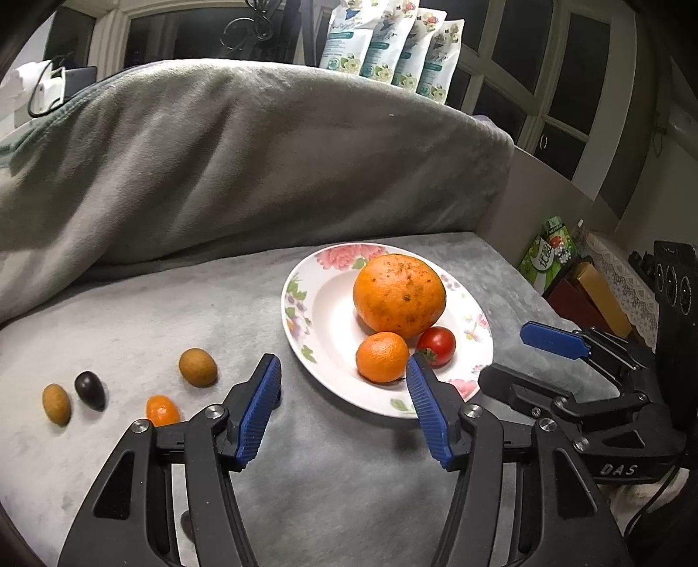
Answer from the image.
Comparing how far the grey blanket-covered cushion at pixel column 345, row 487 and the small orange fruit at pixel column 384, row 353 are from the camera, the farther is the small orange fruit.
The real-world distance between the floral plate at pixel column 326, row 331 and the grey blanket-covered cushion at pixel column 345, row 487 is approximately 11.5 cm.
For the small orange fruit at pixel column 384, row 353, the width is 3.6 cm.
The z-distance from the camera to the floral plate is 20.4 cm.
